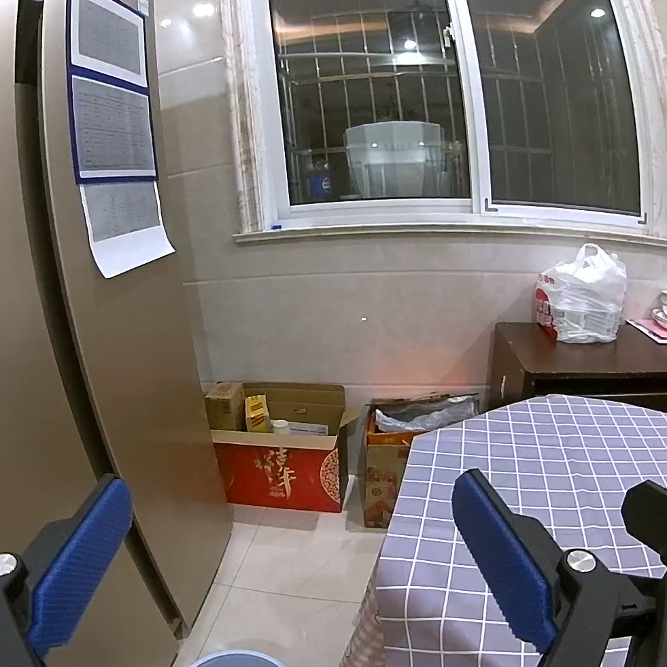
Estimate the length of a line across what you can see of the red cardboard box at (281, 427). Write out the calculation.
Real size ≈ 44.6 cm
Opposite edges: (276, 506), (285, 383)
Size in pixels = √((285 − 276)² + (506 − 383)²) = 123 px
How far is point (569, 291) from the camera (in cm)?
97.5
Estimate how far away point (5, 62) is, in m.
0.39
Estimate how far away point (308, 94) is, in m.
1.27
